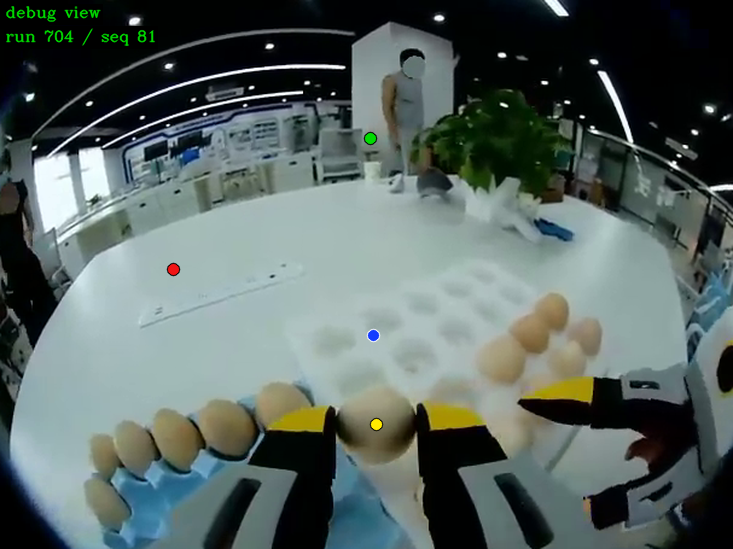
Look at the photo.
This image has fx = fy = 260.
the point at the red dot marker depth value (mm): 420
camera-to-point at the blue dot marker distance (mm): 232
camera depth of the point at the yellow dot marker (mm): 93
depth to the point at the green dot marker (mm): 3173
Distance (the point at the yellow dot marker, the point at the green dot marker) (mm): 3629
